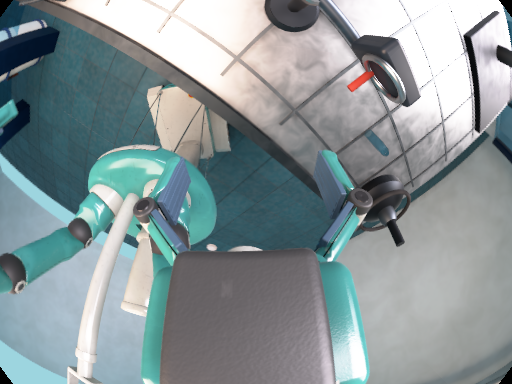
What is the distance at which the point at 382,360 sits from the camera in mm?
1227

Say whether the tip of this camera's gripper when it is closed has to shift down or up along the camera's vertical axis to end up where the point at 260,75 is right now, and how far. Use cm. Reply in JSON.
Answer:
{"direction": "up", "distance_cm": 22.8}

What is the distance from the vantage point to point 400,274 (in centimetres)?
173.2

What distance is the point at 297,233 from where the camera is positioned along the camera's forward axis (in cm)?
236.6

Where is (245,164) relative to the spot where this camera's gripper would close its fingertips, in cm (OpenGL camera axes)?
(-8.5, 21.2, -142.7)

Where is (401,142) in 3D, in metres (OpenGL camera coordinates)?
(0.457, 0.155, -0.448)

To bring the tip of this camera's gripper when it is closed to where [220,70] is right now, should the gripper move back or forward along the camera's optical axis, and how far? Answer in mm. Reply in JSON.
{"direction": "forward", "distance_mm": 198}

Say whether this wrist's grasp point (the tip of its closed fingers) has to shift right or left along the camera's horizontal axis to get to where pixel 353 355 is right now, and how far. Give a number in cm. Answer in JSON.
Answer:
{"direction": "right", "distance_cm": 3.1}

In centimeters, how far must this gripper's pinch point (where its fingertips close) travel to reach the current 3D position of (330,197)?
6.1

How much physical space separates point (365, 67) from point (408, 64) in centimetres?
6.3

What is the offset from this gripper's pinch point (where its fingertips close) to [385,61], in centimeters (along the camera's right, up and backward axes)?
(14.1, 11.9, 0.5)

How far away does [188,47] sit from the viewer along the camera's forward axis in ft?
0.943

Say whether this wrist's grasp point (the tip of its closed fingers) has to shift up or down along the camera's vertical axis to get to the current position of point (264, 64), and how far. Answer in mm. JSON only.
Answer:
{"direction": "up", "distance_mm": 246}

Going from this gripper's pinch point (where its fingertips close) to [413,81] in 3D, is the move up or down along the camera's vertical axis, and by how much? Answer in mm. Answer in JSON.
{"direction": "up", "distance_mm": 111}

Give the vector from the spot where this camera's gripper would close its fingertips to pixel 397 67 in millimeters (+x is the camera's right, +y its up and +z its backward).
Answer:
(158, 116, 5)

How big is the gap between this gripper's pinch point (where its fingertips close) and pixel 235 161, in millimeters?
1431

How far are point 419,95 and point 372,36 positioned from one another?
9.4 centimetres

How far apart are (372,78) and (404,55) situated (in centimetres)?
7.0

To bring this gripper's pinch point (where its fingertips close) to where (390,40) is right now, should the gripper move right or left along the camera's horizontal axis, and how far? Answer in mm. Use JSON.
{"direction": "right", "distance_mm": 146}

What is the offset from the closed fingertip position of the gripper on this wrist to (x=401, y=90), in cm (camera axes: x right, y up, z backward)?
(16.2, 9.1, -0.3)
